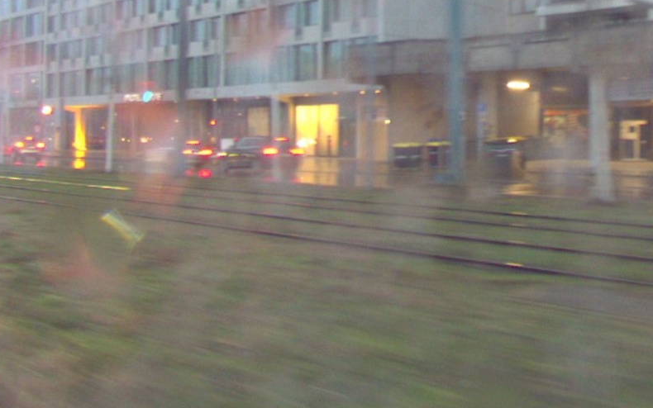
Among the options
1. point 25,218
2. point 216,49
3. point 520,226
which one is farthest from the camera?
point 216,49

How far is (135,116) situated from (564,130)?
43769 mm

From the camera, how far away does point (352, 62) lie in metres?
47.1

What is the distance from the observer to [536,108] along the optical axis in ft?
193

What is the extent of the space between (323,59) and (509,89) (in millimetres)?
12333

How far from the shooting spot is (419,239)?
1070 centimetres

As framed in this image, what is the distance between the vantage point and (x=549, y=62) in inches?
1520

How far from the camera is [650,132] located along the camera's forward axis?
42.1m

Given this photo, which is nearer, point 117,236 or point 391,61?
point 117,236

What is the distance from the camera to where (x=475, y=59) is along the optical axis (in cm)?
4219

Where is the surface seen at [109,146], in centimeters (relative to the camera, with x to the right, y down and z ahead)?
(-759, -205, 3094)

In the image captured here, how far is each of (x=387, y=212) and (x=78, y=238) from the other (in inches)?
221

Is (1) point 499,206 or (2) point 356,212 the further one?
(1) point 499,206

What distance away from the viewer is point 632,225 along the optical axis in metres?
12.1

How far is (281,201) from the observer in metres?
17.7

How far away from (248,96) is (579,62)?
28938 millimetres

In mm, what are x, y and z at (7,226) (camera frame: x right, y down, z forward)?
(-4677, 285, 13358)

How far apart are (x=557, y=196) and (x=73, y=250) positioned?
37.4 feet

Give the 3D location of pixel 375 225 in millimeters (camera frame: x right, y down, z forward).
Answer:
(778, 317, 12825)

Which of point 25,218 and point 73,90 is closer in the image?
point 25,218

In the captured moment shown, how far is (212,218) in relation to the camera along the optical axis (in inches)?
554

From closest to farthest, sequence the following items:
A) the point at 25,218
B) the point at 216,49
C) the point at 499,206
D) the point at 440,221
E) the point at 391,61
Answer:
the point at 440,221, the point at 25,218, the point at 499,206, the point at 391,61, the point at 216,49

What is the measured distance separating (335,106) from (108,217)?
4308cm
